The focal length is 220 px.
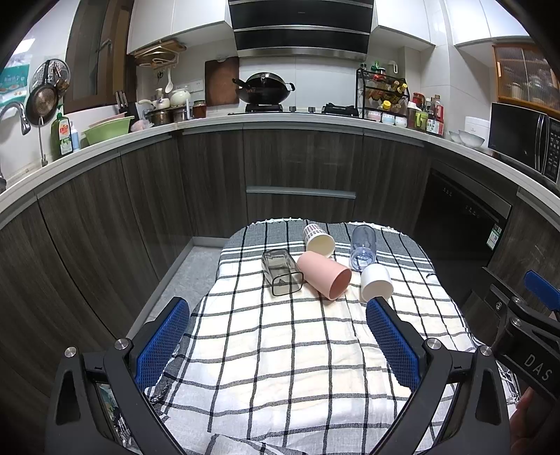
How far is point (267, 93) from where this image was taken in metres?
1.02

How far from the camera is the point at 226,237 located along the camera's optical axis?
1331 mm

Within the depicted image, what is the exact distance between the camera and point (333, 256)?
1.804 ft

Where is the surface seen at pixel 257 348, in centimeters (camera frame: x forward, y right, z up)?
(32.7, -3.4, -18.7)

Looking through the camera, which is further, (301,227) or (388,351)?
(301,227)

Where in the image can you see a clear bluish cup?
(363, 247)

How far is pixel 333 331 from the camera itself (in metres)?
0.35

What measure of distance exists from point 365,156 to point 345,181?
17.4cm

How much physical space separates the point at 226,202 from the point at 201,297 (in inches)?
21.49

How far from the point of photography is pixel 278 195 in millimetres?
1140

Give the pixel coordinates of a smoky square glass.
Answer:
(282, 272)

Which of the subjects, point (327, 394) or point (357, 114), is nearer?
point (327, 394)

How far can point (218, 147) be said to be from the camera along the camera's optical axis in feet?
3.35

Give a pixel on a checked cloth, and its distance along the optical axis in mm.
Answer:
(280, 350), 325 mm

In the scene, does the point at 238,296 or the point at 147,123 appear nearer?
the point at 238,296

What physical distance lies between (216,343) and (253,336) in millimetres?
68

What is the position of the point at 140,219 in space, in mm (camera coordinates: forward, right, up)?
(808, -605, 80)

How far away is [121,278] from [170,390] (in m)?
0.65

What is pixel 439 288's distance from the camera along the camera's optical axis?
1.380ft

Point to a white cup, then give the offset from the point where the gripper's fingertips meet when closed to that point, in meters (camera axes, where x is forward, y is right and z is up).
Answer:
(376,284), offset (0.252, 0.195, -0.056)

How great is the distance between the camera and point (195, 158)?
1063mm

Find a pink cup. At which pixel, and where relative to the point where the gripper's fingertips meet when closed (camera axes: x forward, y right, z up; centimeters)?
[324, 277], offset (27.3, 9.1, -4.1)
